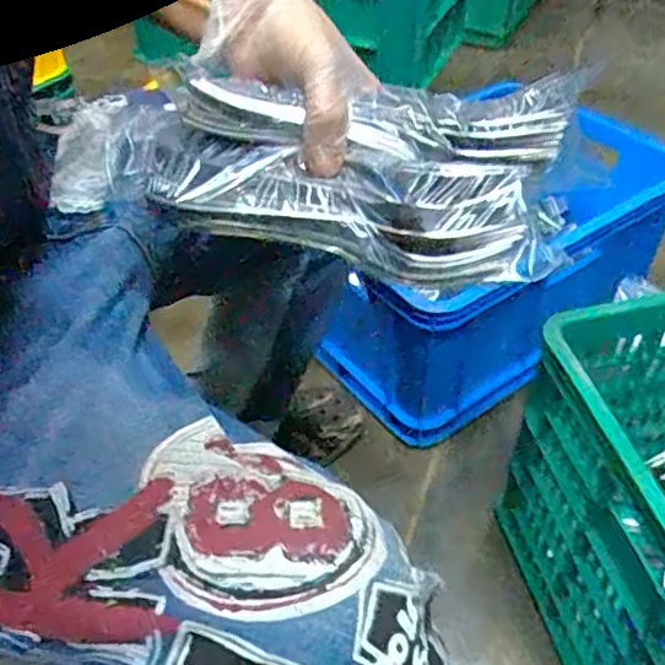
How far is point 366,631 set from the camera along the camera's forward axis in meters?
0.270

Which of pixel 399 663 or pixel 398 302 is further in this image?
pixel 398 302

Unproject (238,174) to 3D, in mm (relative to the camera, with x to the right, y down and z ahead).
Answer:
(-52, -88, 390)

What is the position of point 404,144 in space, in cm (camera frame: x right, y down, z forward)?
(4.0, -10.4, 38.6)

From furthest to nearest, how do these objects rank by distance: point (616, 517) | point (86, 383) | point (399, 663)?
point (616, 517), point (86, 383), point (399, 663)

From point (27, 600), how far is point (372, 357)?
0.654 m

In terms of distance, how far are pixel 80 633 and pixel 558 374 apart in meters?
0.471

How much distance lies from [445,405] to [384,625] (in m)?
0.642

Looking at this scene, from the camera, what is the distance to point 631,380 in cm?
75.8

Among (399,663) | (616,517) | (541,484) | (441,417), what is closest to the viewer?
(399,663)

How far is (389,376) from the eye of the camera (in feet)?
2.990

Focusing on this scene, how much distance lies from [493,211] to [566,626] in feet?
1.738

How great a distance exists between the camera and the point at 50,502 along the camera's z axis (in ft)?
1.007

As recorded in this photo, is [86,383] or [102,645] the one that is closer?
[102,645]

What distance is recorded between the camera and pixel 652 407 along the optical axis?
31.71 inches

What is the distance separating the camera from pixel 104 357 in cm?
39.9

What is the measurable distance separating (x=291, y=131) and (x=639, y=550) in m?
0.417

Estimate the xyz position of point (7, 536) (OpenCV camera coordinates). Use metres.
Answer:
(-0.141, 0.089, 0.305)

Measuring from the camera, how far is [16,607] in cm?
29.4

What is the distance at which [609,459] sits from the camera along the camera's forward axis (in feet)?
1.868

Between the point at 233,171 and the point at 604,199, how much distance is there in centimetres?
76.2

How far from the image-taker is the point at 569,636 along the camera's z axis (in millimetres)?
708
